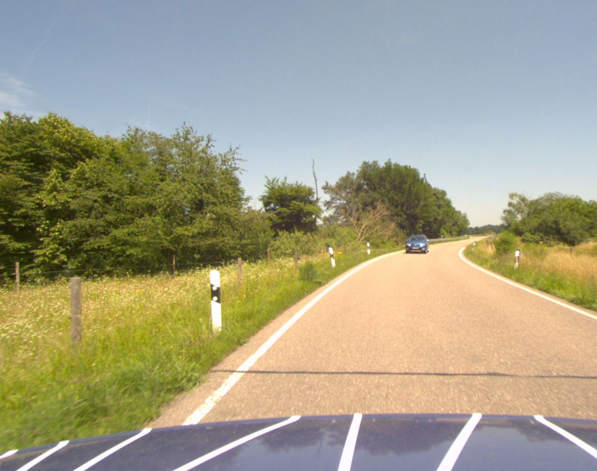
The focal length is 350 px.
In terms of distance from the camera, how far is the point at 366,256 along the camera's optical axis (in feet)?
64.7

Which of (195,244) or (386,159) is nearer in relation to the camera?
(195,244)

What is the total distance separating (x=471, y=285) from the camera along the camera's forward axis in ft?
32.4

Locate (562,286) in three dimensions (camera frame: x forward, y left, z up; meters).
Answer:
(8.28, -7.07, -1.36)

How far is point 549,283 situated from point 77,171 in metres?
23.0

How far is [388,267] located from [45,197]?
1812cm

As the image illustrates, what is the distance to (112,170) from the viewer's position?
23.9 metres

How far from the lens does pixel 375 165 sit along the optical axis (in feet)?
165

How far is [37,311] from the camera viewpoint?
12818 mm

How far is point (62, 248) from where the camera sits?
70.6 feet

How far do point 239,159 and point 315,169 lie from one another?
781 cm

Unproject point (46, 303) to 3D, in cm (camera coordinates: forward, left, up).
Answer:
(1376, 837, -233)

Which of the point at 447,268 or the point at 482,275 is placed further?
the point at 447,268

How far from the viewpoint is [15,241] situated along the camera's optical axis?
21.0 m

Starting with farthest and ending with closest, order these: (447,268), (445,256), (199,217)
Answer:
(199,217), (445,256), (447,268)

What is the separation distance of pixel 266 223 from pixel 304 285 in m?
19.1

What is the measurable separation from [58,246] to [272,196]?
59.2 ft

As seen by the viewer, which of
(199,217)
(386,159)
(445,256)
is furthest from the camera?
(386,159)

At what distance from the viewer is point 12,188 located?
66.3 ft

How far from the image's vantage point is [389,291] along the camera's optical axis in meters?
9.06

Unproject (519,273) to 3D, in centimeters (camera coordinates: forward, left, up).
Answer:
(1089, -759, -130)

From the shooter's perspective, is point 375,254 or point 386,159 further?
point 386,159

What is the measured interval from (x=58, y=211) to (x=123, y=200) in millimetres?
3301
